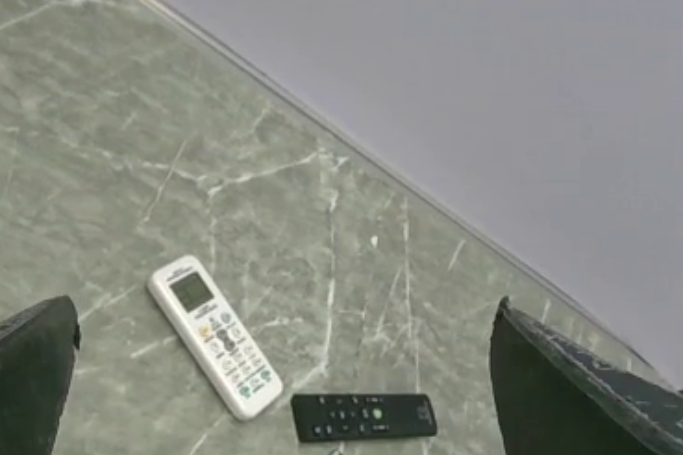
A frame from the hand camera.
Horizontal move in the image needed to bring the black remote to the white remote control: left.
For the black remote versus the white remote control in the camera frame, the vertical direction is down.
